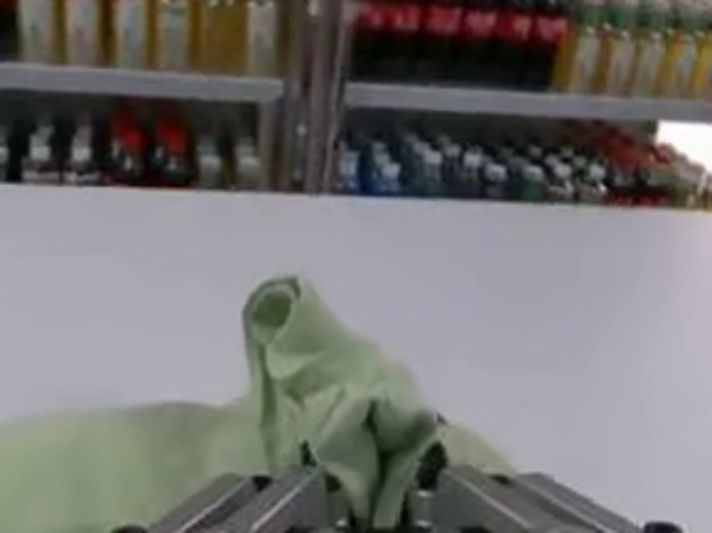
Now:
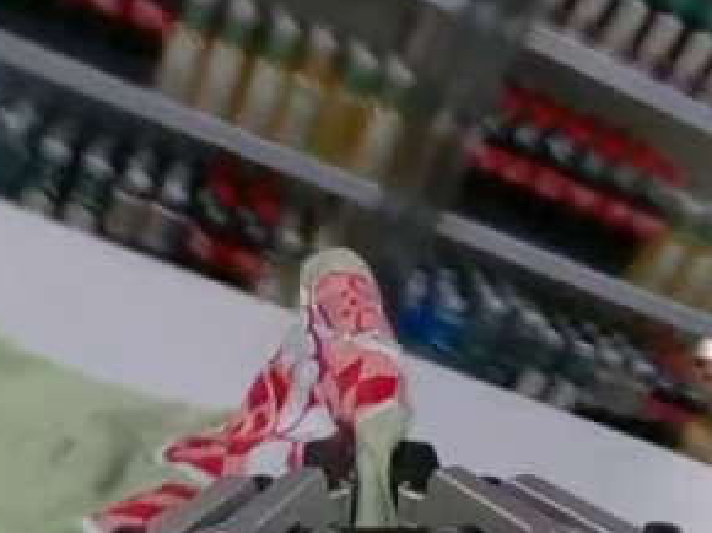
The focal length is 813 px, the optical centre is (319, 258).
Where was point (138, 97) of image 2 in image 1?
[10, 71]
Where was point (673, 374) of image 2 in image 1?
[628, 168]
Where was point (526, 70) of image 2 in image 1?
out of view
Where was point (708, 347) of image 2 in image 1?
[654, 132]
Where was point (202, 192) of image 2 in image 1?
[112, 147]
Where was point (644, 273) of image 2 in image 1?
[567, 79]
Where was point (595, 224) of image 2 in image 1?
[503, 46]
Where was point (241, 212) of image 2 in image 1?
[156, 154]
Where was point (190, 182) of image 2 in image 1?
[93, 140]
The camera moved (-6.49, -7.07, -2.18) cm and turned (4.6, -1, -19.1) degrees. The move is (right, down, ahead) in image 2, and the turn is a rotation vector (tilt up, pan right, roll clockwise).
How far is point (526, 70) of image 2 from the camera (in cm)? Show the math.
Match in image 1: out of view, so can't triangulate
Depth: about 168.2 cm
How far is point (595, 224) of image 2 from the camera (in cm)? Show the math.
Match in image 1: (503, 46)
Lens distortion: small
Corrected for the turn = (503, 46) rotated by (-4.6, 1, 19.1) degrees = (563, 185)
Shift in y = 185 - 224 = -39 px
Pixels from centre = 185 - 258 = -73 px
Depth = (focal length * move down - pixels from centre * move ahead) / shift = (813 * (-7.07) - (-73) * (-2.18)) / (-39) = (-5747.91 - 159.14) / (-39) = -5907.05 / (-39) = 151.5 cm
